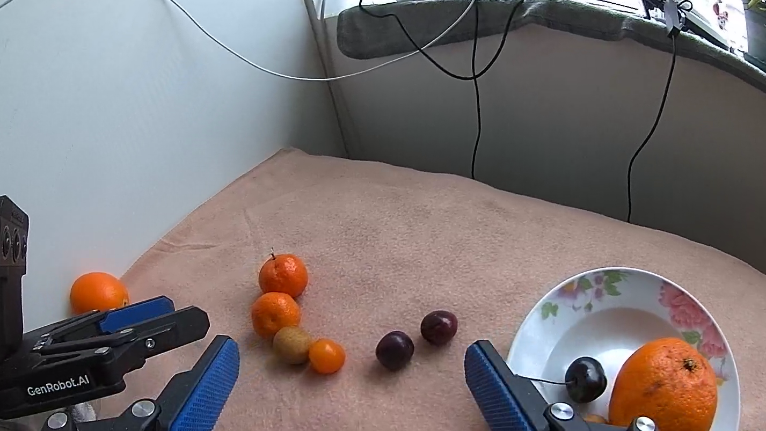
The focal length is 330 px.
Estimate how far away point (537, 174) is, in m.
0.399
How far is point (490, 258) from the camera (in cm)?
25.2
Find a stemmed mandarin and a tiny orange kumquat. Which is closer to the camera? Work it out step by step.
Stemmed mandarin: at (283, 275), depth ≈ 25.5 cm
Tiny orange kumquat: at (327, 355), depth ≈ 20.3 cm
Compare the depths: 20.3 < 25.5
Answer: tiny orange kumquat
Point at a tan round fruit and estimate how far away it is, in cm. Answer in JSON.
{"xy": [292, 344], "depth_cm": 21.3}
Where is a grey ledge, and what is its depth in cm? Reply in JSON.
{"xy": [534, 11], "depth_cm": 25.8}
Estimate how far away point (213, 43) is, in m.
0.346
